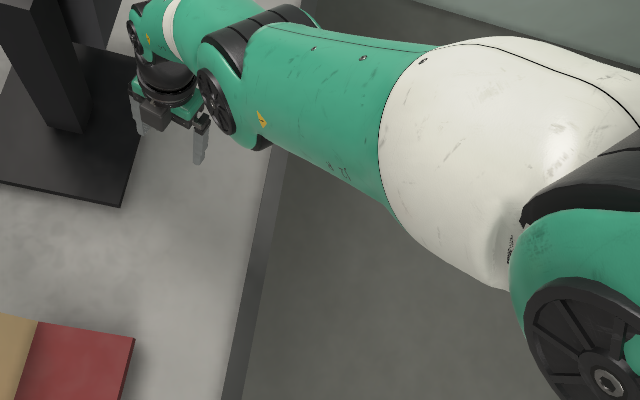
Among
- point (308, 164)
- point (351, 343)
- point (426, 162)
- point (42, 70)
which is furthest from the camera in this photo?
point (308, 164)

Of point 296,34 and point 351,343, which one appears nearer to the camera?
point 296,34

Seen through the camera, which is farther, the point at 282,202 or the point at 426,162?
the point at 282,202

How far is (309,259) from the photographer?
1724 mm

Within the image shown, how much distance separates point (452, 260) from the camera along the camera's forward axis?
0.680ft

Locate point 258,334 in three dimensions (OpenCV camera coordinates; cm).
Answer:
(-18.2, 39.7, 162.4)

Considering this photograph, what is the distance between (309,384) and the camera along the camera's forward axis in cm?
161.8

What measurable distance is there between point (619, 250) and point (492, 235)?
5.3 cm

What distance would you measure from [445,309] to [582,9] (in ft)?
3.96

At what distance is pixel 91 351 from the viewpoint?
30.49 inches

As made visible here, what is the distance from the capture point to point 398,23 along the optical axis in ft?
6.74

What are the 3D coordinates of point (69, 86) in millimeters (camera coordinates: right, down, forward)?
(-347, -157, 761)

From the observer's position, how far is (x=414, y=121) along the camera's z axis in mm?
201

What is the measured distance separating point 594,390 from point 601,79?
9.4 centimetres

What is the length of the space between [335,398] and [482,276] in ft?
5.04

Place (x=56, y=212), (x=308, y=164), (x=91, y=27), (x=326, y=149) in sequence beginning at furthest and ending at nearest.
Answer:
(x=308, y=164), (x=56, y=212), (x=91, y=27), (x=326, y=149)

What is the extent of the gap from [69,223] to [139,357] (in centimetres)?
23.7

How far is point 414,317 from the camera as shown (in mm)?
1750

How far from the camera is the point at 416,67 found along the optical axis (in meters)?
0.22

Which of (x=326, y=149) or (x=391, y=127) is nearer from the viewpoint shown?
(x=391, y=127)

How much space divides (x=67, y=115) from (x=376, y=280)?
1152 millimetres

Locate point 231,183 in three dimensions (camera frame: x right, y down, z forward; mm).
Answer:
(-152, -28, 944)

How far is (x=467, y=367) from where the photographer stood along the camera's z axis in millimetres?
1744
